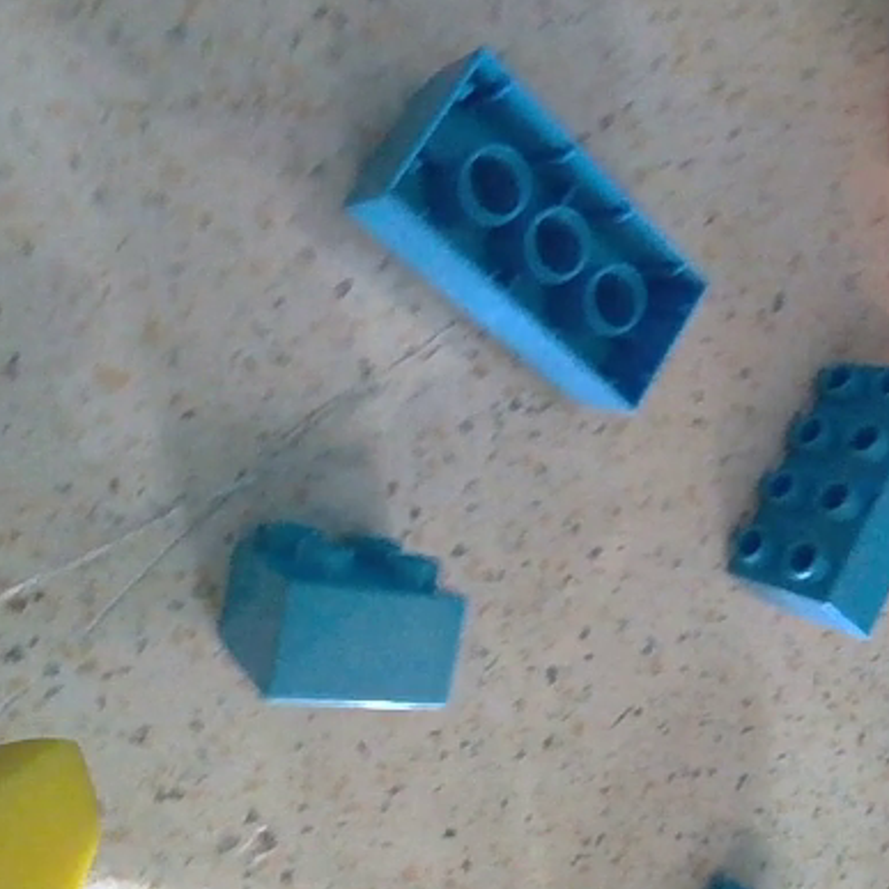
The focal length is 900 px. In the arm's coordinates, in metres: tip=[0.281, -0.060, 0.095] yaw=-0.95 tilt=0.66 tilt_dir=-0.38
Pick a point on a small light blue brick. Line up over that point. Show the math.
Small light blue brick: pixel (341, 623)
Going straight down, the gripper lands at: (341, 644)
Offset right in the image ≈ 0.000 m
Offset up in the image ≈ 0.003 m
Image right, in the arm's axes = (cos(yaw), sin(yaw)) = (cos(-0.95), sin(-0.95)) = (0.582, -0.813)
Image up, in the arm's axes = (-sin(yaw), cos(yaw)) = (0.813, 0.582)
Move = offset right × image right + offset up × image up = 0.000 × (0.582, -0.813) + 0.003 × (0.813, 0.582) = (0.002, 0.002) m
New position = tip + move = (0.281, -0.060) + (0.002, 0.002) = (0.283, -0.058) m
Distance to move = √(0.002² + 0.002²) = 0.003 m
Lined up already (within 0.02 m)? 0.003 < 0.02, so yes
